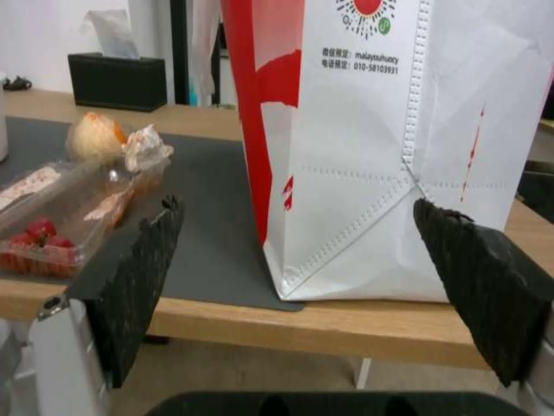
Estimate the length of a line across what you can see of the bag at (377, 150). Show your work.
Physical size ~ 24.6 cm
Opposite edges: (245, 150), (528, 150)
Apparent size = 528 - 245 = 283 px
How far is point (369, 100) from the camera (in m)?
0.217
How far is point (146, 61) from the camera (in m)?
0.730
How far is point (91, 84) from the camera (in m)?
0.724
